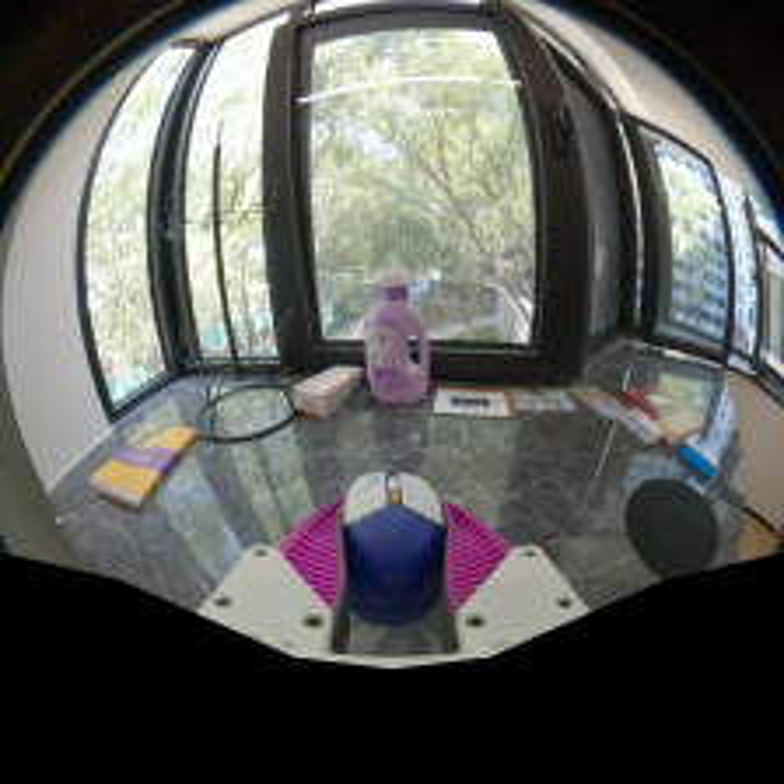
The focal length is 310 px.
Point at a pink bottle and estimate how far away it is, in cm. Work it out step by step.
Location: (393, 320)
Opposite edges: (397, 267), (397, 400)
Span in pixels = 400 − 267 = 133 px
Actual span ≈ 26.6 cm
Depth = focal length × actual span / span in pixels = 310 × 26.6 / 133 = 62.0 cm
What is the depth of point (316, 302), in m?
0.73
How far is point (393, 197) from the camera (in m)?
0.59
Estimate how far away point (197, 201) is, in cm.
66.6
